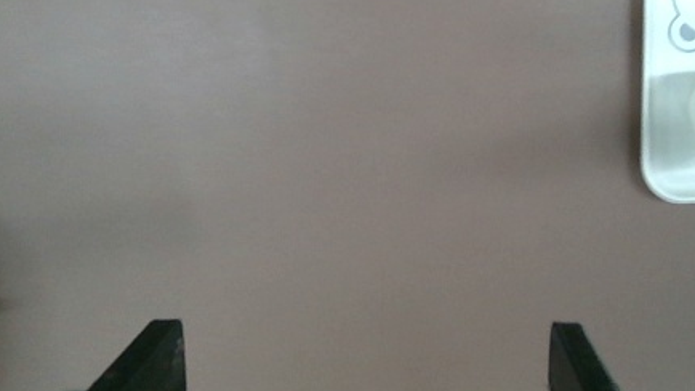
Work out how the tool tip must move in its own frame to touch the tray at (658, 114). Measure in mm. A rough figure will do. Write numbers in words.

right by two hundred nine millimetres, up by thirty-nine millimetres and forward by three hundred twenty-eight millimetres

